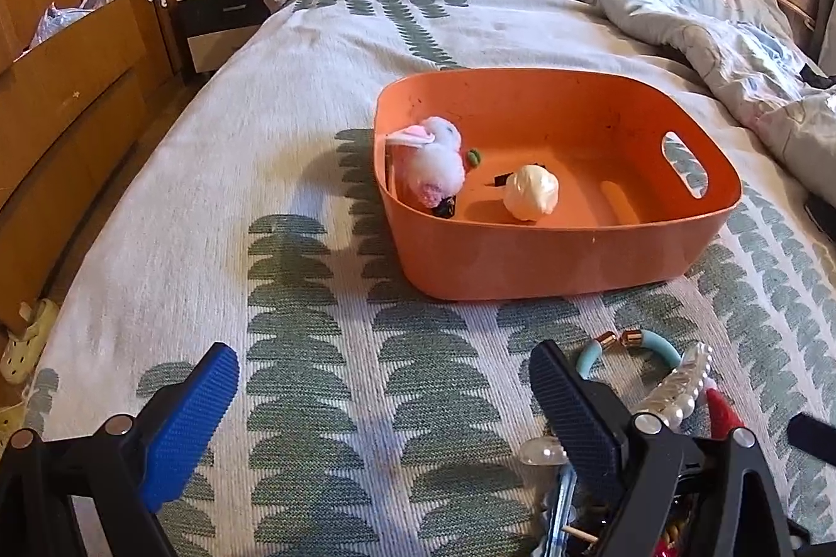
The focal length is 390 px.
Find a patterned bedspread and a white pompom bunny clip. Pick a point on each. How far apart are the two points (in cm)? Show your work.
Patterned bedspread: pixel (358, 491), depth ≈ 12.8 cm
White pompom bunny clip: pixel (431, 170), depth ≈ 21.8 cm
Difference in the image plane ≈ 14.2 cm
Depth difference = 21.8 - 12.8 = 9.0 cm
Total distance = √(difference in the image plane² + depth difference²) = √(14.2² + 9.0²) = 16.8 cm
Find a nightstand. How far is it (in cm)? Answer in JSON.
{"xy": [222, 14], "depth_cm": 122.3}
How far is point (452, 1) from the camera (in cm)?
62.3
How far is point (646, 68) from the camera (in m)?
0.391
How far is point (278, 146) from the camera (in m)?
0.287
